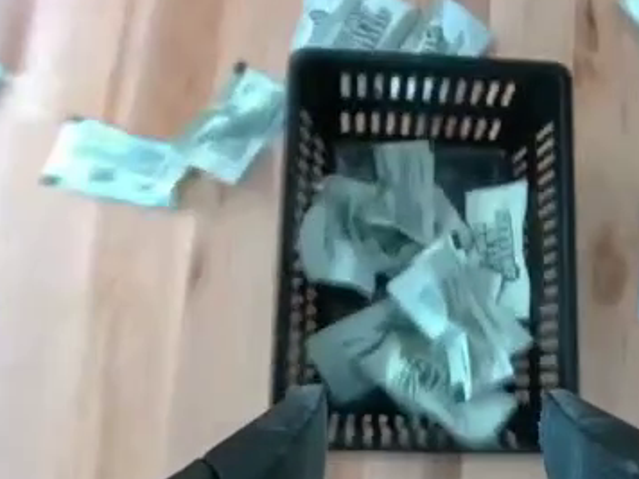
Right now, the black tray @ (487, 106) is 0.187 m from the gripper tips.
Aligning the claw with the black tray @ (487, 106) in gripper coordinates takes 0.032 m right and 0.056 m up.
